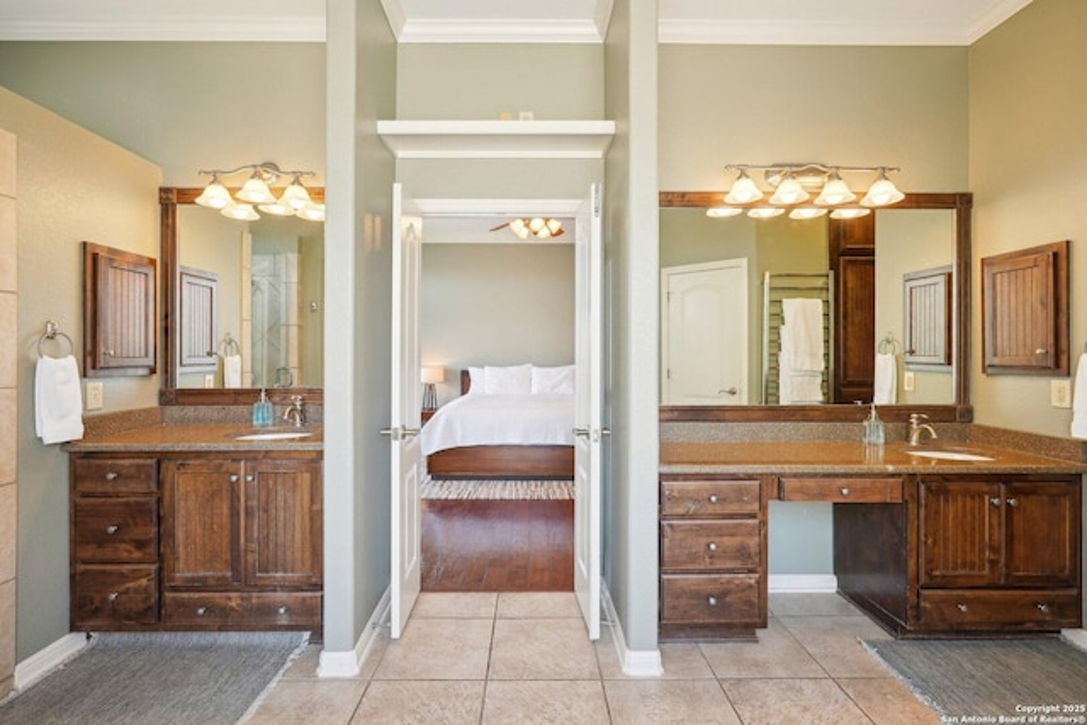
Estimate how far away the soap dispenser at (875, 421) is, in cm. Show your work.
Edge pixels: (872, 402), (872, 445)
Actual size ≈ 22.4 cm
Apparent size = 445 - 402 = 43 px
Focal length ≈ 620 px
Distance from the camera = focal length × actual size / apparent size = 620 × 22.4 / 43 = 323.0 cm
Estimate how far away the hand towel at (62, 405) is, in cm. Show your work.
Edge pixels: (57, 357), (59, 444)
Actual size ≈ 36.2 cm
Apparent size = √((59 - 57)² + (444 - 357)²) = 87 px
Distance from the camera = focal length × actual size / apparent size = 620 × 36.2 / 87 = 258.0 cm
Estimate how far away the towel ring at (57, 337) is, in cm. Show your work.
Edge pixels: (36, 345), (74, 345)
Actual size ≈ 16.3 cm
Apparent size = 74 - 36 = 38 px
Distance from the camera = focal length × actual size / apparent size = 620 × 16.3 / 38 = 265.9 cm
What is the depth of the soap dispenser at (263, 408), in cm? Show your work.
Edge pixels: (263, 388), (263, 428)
Actual size ≈ 21.2 cm
Apparent size = 428 - 388 = 40 px
Distance from the camera = focal length × actual size / apparent size = 620 × 21.2 / 40 = 328.6 cm
